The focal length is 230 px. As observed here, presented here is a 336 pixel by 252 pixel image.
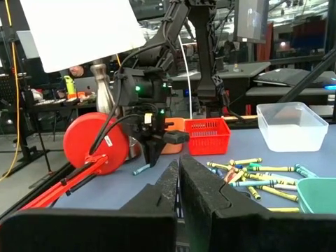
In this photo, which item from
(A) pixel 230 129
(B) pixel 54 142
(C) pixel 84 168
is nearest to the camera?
(C) pixel 84 168

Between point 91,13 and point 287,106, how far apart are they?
0.590 metres

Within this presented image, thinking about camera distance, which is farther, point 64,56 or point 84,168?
point 64,56

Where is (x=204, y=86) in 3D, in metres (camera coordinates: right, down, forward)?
(0.111, -0.121, 0.707)

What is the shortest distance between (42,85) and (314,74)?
2.402 meters

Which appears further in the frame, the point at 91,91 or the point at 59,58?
the point at 91,91

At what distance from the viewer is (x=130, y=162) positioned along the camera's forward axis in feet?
1.892

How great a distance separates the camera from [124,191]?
45.4 cm

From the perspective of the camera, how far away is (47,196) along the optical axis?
35.3 centimetres

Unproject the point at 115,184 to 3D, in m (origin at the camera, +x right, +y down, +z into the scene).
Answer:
(-0.113, 0.126, 0.481)

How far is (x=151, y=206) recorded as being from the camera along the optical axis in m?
0.061

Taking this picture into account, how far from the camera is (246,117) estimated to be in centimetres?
81.5

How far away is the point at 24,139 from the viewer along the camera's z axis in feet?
8.591

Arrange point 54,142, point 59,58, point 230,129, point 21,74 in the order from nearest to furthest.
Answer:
point 59,58, point 230,129, point 21,74, point 54,142

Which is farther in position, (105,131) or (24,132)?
(24,132)

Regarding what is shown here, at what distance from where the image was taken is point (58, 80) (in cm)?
232.1

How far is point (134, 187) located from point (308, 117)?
1.618ft

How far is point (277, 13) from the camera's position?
303.0 cm

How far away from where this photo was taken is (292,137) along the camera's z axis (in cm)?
54.0

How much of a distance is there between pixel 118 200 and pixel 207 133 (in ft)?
1.155

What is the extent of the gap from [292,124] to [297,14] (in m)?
2.976

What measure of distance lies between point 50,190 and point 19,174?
256.4cm

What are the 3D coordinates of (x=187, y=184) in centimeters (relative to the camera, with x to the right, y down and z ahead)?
(0.7, 2.1, 8.3)
